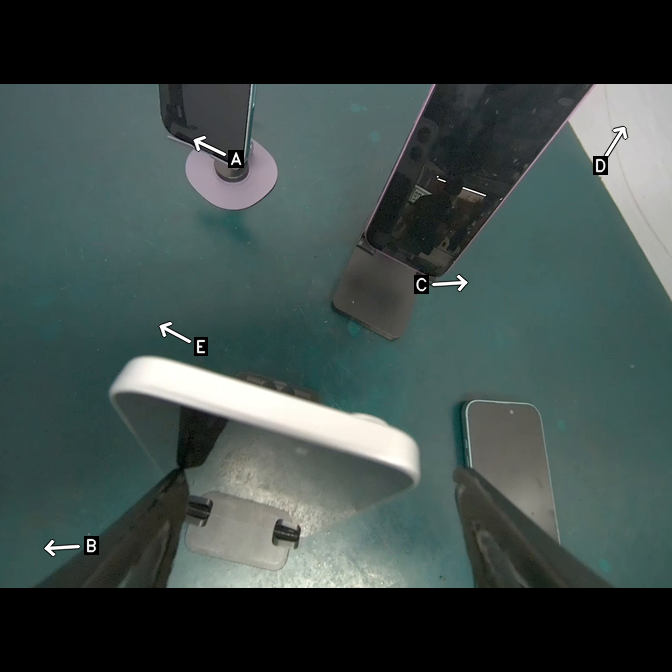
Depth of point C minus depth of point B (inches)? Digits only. 4.8
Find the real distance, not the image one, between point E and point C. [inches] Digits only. 11.2
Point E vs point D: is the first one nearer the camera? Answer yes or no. Yes
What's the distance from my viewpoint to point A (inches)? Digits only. 8.3
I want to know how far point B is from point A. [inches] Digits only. 11.0
